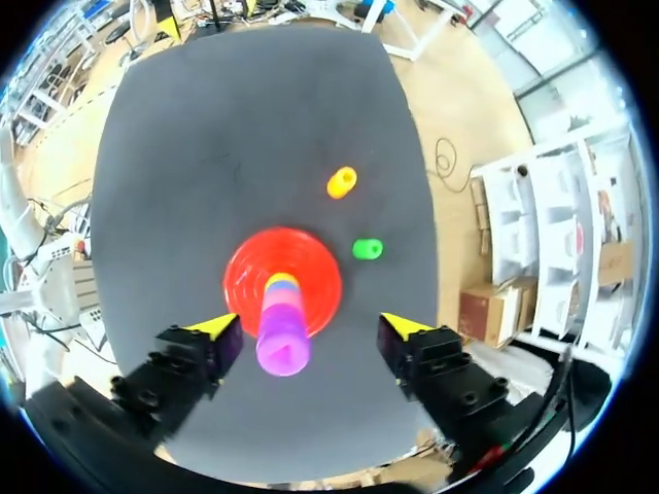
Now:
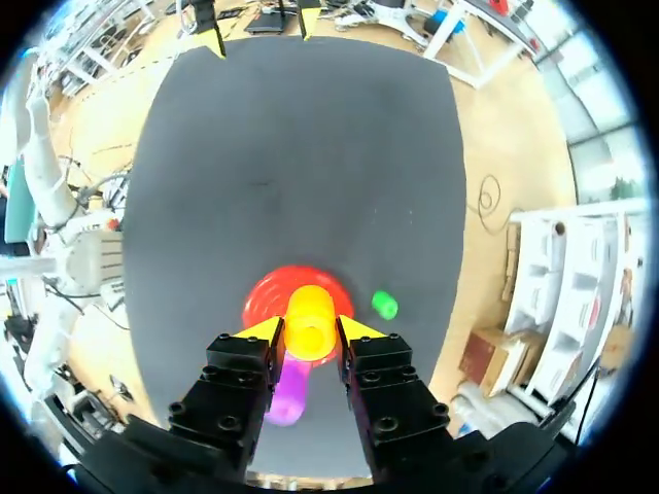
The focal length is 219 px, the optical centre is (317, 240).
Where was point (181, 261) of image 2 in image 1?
[153, 257]
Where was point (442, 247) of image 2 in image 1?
[408, 186]
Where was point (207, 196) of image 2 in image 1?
[169, 184]
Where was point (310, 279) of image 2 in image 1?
[284, 238]
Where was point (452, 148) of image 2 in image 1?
[396, 99]
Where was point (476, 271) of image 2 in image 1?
[449, 231]
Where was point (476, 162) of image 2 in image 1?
[425, 128]
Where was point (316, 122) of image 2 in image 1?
[264, 97]
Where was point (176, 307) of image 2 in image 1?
[155, 310]
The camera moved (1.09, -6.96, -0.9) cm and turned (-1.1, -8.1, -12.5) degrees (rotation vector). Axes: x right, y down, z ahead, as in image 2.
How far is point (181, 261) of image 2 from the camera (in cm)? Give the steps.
Same point in image 1: (153, 257)
Lens distortion: too large to triangulate
Estimated depth: about 32.9 cm
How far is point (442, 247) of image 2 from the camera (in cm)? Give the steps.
Same point in image 1: (408, 186)
Lens distortion: too large to triangulate
Estimated depth: about 32.3 cm
